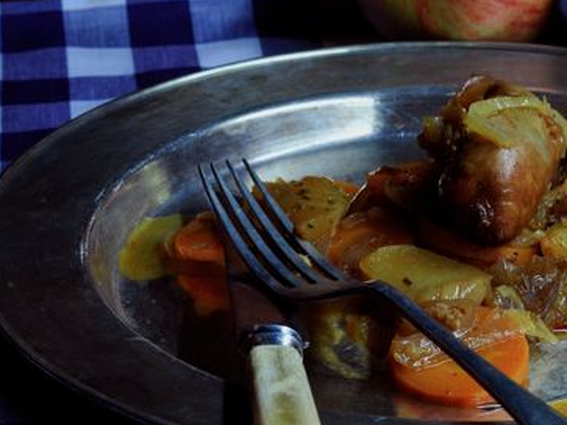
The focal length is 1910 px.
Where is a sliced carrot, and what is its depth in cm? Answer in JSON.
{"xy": [453, 375], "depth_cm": 52.5}
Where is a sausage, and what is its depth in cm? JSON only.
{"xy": [494, 167], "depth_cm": 55.2}
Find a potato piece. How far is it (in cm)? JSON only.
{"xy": [425, 274], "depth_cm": 55.6}
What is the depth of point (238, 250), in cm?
56.7
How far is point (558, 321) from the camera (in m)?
0.566
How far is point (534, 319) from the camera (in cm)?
55.8
